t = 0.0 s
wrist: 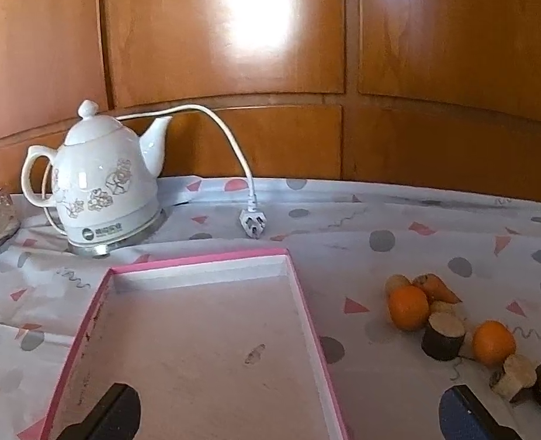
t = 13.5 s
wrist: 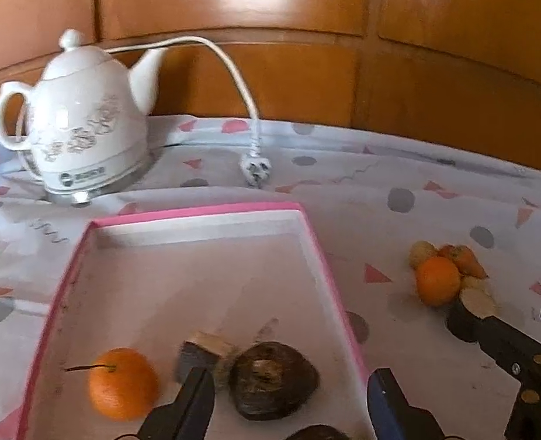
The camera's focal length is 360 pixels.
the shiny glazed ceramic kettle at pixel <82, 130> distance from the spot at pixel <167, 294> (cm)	21.5
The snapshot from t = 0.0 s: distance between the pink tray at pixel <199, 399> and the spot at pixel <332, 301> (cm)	15.4
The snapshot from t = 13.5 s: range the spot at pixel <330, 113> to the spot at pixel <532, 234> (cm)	31.2
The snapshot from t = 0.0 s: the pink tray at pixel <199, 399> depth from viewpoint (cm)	22.4
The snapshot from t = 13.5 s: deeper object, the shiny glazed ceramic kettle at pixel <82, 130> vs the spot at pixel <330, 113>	spot at pixel <330, 113>
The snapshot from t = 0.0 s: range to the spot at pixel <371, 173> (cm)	54.7
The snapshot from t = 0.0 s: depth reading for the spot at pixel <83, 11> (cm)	47.2
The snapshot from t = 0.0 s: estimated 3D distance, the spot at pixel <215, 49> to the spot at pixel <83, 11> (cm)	25.5
